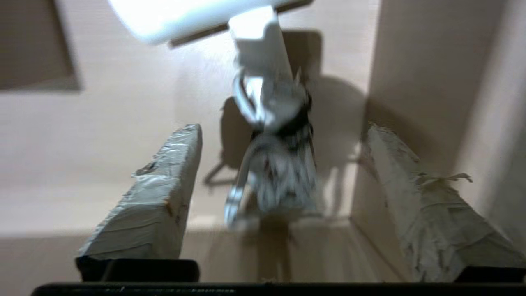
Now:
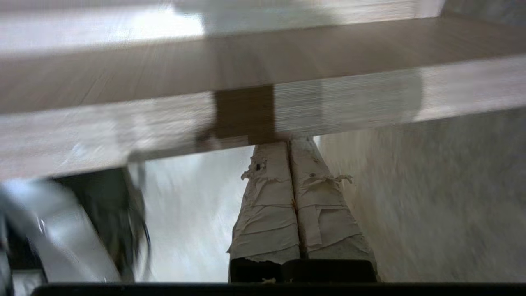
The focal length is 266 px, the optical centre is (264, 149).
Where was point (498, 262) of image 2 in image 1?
out of view
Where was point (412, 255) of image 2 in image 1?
out of view
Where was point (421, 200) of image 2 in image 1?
out of view
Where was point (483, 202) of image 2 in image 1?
out of view
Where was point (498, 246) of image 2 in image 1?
out of view
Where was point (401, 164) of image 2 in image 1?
out of view
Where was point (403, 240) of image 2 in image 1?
out of view
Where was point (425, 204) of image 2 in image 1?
out of view
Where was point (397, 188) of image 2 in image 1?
out of view
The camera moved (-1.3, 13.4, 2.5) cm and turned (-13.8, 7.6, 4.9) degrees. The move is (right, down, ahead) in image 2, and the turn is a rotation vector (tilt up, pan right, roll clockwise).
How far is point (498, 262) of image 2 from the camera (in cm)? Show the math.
In image 1: out of view, so can't triangulate
Depth ≈ 24.9 cm
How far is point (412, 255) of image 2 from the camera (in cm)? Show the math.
In image 1: out of view, so can't triangulate
Depth ≈ 38.1 cm
